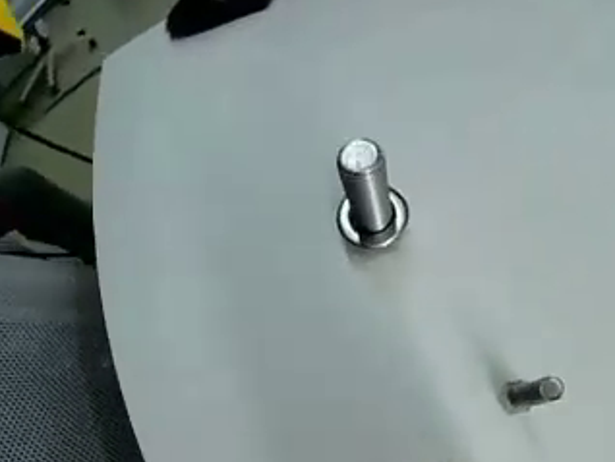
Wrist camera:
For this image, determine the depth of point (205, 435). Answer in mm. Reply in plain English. Looking through the camera, point (205, 435) is about 196 millimeters away.
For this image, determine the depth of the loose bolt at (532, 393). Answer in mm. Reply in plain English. Looking through the camera, the loose bolt at (532, 393) is about 127 millimeters away.
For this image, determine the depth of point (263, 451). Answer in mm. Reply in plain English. Looking through the camera, point (263, 451) is about 184 millimeters away.
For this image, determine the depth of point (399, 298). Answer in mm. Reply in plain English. Looking through the camera, point (399, 298) is about 198 millimeters away.
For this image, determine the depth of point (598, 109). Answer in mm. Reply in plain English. Looking through the camera, point (598, 109) is about 220 millimeters away.
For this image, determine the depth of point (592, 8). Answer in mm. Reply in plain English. Looking through the camera, point (592, 8) is about 271 millimeters away.
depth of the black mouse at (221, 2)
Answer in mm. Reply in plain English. The distance between the lens and the black mouse at (221, 2) is 345 millimeters.
